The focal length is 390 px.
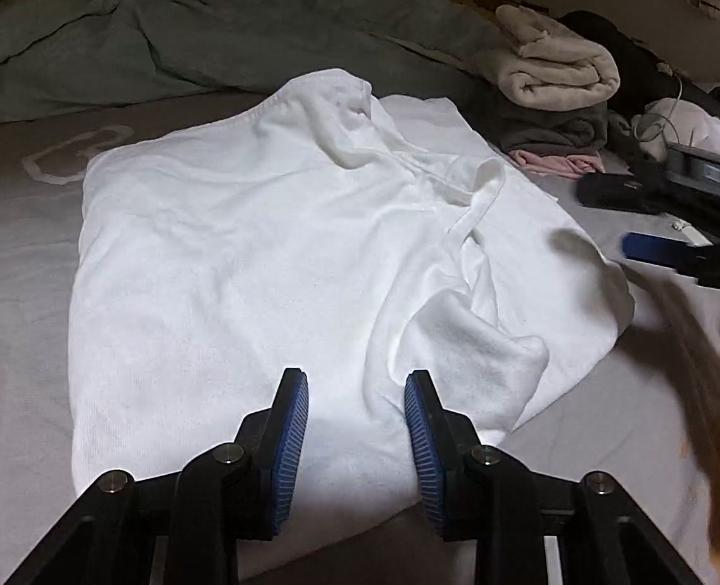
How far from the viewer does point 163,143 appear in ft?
0.675

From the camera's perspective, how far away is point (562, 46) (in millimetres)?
312

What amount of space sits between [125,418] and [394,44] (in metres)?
0.609

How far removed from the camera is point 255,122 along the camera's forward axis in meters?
0.217

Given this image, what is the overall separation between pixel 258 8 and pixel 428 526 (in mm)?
631

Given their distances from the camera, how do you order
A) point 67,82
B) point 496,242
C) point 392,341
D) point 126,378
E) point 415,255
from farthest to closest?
point 67,82 → point 496,242 → point 415,255 → point 392,341 → point 126,378

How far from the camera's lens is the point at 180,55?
15.17 inches

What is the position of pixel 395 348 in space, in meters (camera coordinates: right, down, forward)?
(0.012, 0.019, 0.133)

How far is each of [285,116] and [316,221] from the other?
0.082 meters

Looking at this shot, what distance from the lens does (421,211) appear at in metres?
0.184

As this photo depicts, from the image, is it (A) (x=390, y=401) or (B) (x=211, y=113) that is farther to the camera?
(B) (x=211, y=113)

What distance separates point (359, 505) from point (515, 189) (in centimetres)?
21.5

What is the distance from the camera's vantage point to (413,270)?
154 millimetres

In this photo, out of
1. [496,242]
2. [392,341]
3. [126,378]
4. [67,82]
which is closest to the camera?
[126,378]

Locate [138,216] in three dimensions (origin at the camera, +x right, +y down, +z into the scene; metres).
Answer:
(-0.097, -0.033, 0.149)

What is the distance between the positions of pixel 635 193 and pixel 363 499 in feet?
0.565

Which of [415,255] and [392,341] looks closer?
[392,341]

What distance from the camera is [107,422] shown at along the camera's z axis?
0.091 meters

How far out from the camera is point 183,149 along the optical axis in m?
0.199

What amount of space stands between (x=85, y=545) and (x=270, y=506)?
38 mm

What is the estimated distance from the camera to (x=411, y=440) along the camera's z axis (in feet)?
0.363

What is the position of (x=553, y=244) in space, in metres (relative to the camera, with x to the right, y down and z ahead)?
(0.115, -0.028, 0.212)

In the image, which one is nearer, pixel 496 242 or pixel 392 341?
pixel 392 341
